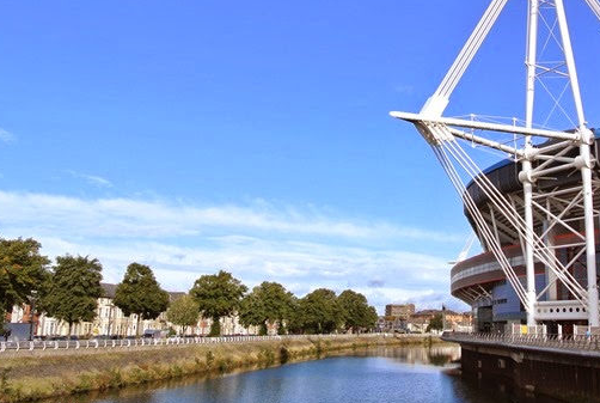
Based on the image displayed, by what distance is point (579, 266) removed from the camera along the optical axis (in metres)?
71.5

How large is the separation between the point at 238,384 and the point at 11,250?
22.3m

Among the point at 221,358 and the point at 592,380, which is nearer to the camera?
the point at 592,380

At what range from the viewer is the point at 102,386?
169 ft

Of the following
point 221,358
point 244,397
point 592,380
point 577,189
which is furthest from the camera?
point 221,358

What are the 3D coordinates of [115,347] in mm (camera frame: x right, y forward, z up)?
(-16486, 61482, -13045)

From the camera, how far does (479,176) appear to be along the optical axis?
6382 centimetres

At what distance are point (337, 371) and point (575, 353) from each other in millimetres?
41773

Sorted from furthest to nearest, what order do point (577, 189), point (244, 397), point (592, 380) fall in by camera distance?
point (577, 189) > point (244, 397) > point (592, 380)

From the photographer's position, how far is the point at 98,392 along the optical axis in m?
49.9

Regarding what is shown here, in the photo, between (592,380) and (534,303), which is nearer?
(592,380)

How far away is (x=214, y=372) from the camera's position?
72.1m

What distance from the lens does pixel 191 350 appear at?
240 feet

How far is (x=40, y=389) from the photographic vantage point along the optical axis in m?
44.5

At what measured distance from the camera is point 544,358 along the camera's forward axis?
2015 inches

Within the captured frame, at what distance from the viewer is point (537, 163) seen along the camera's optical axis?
67.8m

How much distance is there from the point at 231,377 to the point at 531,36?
1824 inches

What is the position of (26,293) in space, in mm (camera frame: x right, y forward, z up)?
(-22000, 55722, -7393)

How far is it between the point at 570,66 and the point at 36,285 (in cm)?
5115

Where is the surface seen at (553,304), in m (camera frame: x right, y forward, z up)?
(24.64, 63.25, -9.97)

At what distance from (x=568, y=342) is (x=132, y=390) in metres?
32.8

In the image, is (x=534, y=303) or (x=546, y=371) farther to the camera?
(x=534, y=303)

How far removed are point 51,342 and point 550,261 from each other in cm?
4604
